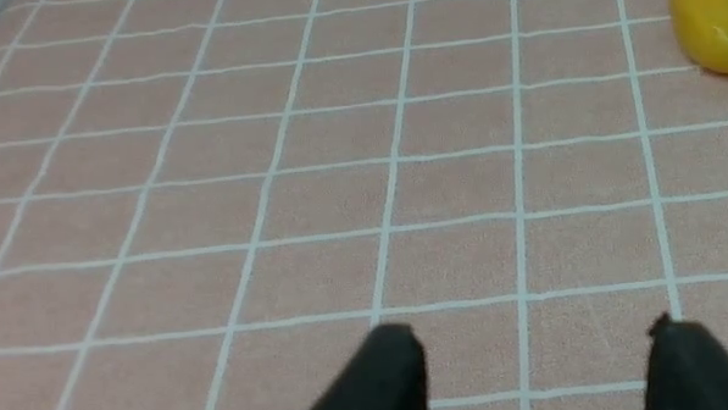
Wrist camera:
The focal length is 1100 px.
Please report the distance between the lens and the surface at 661,243. (Unit: inches) Digits only.
14.1

Depth reading at the surface at 482,70, in inches? Digits only.
18.2

what is distance of the surface at 715,70 to the camera
(Unit: inches) Digits only.
16.4

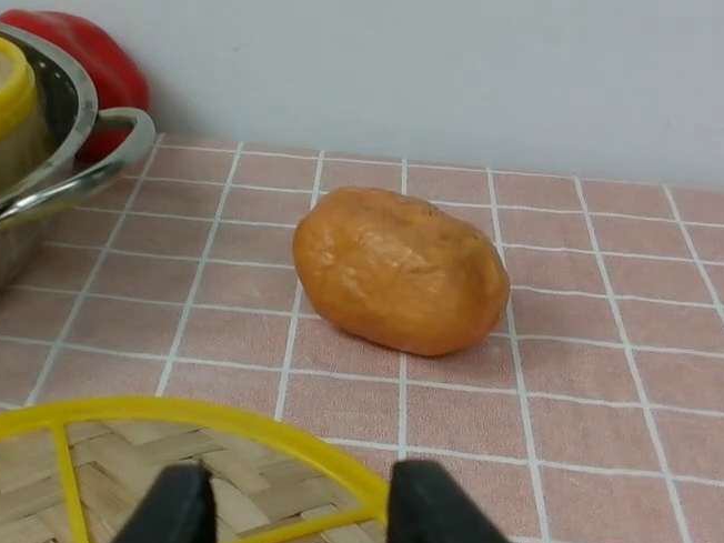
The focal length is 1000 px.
Please report the distance between the lens and the surface at 428,76. (Unit: inches) Digits only.
22.2

Depth reading at the surface at 581,414, in inches? Digits only.
15.5

what is distance of the surface at 495,463 to the camera
(Unit: inches) Digits only.
14.3

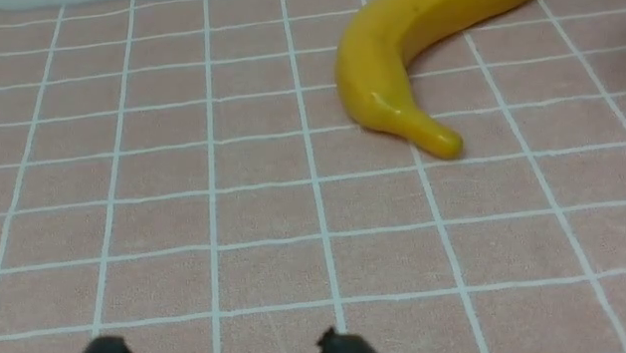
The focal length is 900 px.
Please report the distance between the lens and the surface at 589,58. (Unit: inches) Digits only.
19.2

Depth reading at the surface at 415,261, in inches? Digits only.
14.6

what is distance of the surface at 14,191 to the camera
(Unit: inches) Digits only.
16.8

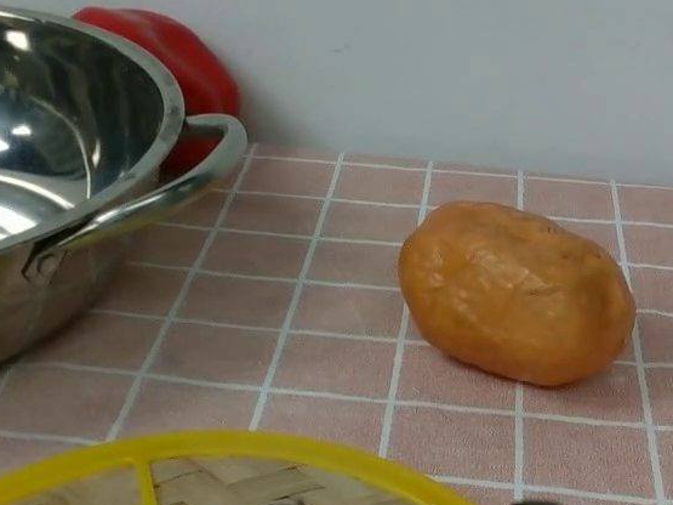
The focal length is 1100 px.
Please report the distance between the lens and the surface at 55,228. (Unit: inches) Digits only.
14.0

Depth reading at the surface at 594,344, in inches? Digits only.
14.9

what is distance of the surface at 36,317 to the camera
(Unit: inches) Digits only.
15.8

